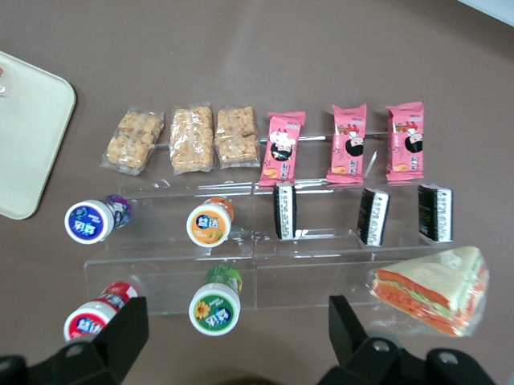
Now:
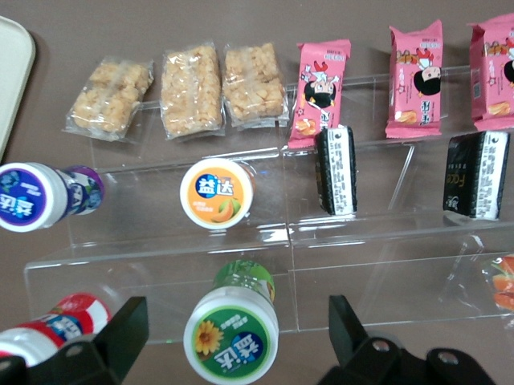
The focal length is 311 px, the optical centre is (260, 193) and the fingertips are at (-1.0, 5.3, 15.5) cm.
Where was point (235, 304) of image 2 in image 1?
[217, 293]
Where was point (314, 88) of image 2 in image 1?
[277, 147]
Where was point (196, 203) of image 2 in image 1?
[196, 231]
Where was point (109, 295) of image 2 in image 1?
[138, 283]
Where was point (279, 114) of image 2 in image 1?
[253, 162]
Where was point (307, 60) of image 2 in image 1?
[273, 127]
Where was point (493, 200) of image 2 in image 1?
[378, 234]
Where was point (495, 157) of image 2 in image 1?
[380, 209]
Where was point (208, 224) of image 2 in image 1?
[203, 244]
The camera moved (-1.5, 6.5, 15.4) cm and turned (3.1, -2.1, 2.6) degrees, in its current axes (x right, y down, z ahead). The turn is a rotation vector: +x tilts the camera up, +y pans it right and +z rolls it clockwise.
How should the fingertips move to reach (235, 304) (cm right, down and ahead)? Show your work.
In image 1: (217, 293)
Lens distortion: small
Without the rotation = (217, 293) rotated by (-3.1, 2.1, -2.6) degrees = (233, 313)
Parallax in y = 313 - 304 = 9 px, too small to triangulate
Depth ≈ 17.6 cm
Right of the camera = (x - centre x) * depth / focal length = (235 - 260) * 17.6 / 311 = -1.4 cm
Down from the camera = (y - centre y) * depth / focal length = (304 - 193) * 17.6 / 311 = 6.3 cm
Offset = (right, down, depth) - fingertips = (-1.4, 6.3, 17.6) - (-1.0, 5.3, 15.5) = (-0.4, 1.0, 2.1) cm
Between the fingers? no
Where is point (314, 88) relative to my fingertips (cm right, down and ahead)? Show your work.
In image 1: (277, 147)
Lens distortion: small
Without the rotation = (277, 147) rotated by (-3.1, 2.1, -2.6) degrees = (287, 163)
Parallax in y = 163 - 88 = 75 px
Pixels from centre = 163 - 193 = -30 px
Depth = (focal length * move down - pixels from centre * move ahead) / parallax = (311 * 6.5 - (-30) * 15.4) / 75 = (2021.5 - (-462)) / 75 = 2483.5 / 75 = 33.1 cm
Right of the camera = (x - centre x) * depth / focal length = (314 - 260) * 33.1 / 311 = 5.7 cm
Down from the camera = (y - centre y) * depth / focal length = (88 - 193) * 33.1 / 311 = -11.2 cm
Offset = (right, down, depth) - fingertips = (5.7, -11.2, 33.1) - (-1.0, 5.3, 15.5) = (6.7, -16.5, 17.6) cm
Between the fingers? no
